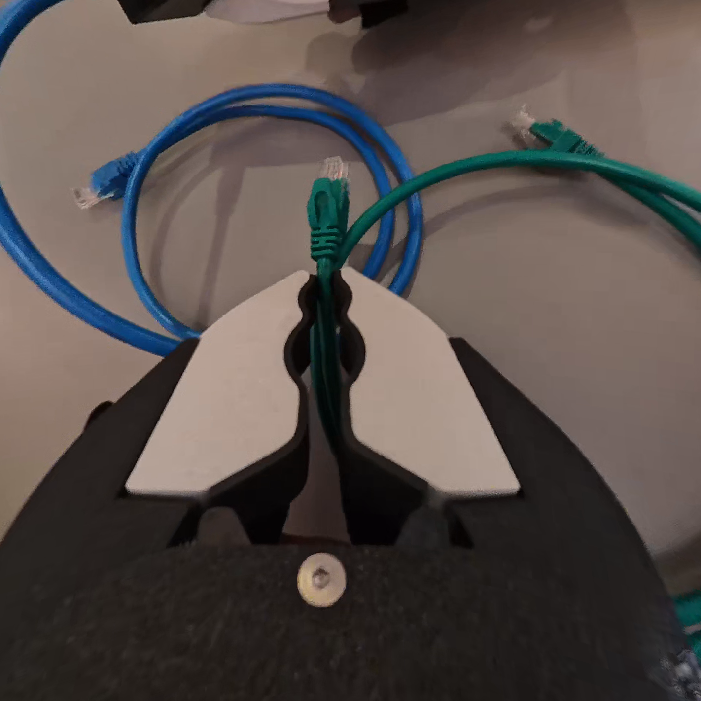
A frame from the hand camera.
Estimate how far from the lens the spot at pixel (687, 290) is. Use cm.

15.3 centimetres

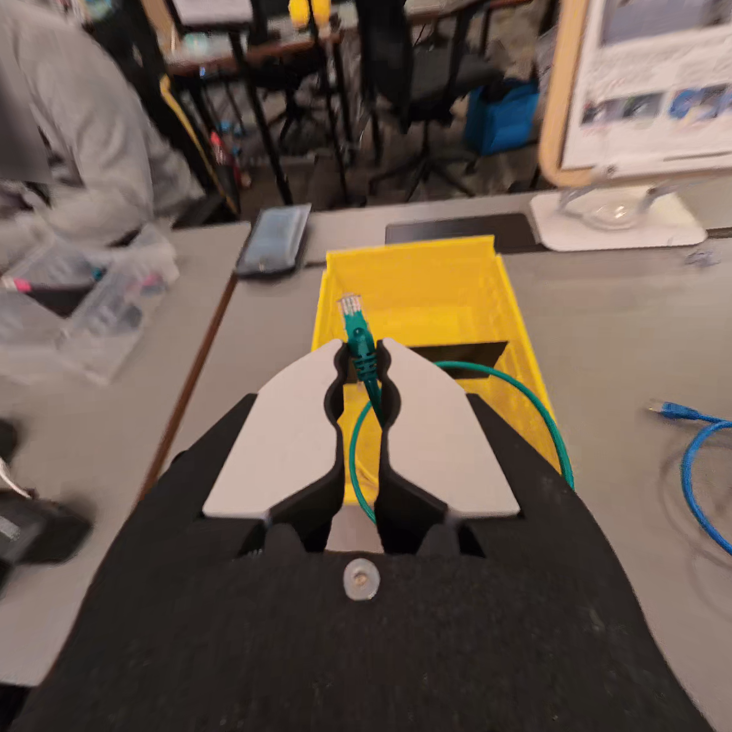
Estimate how far from the lens the spot at pixel (254, 214) is. Use cm.

205.8 centimetres

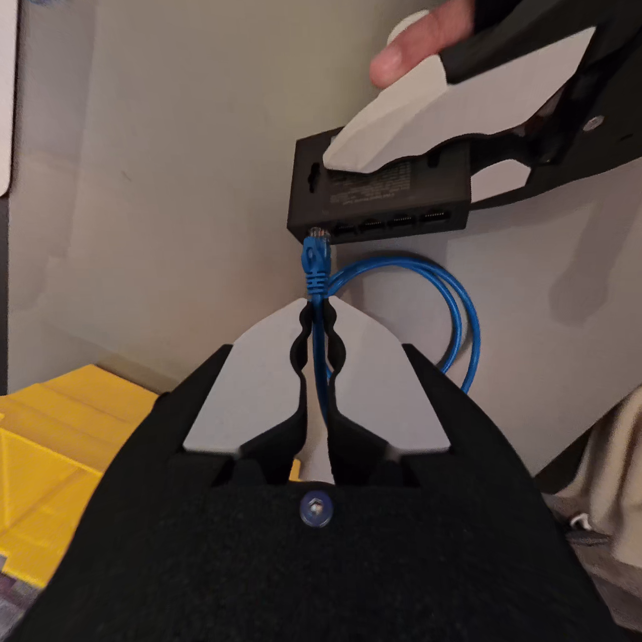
Estimate how far from the lens the black switch located at (378, 198) is. Use cm.

12.1 centimetres

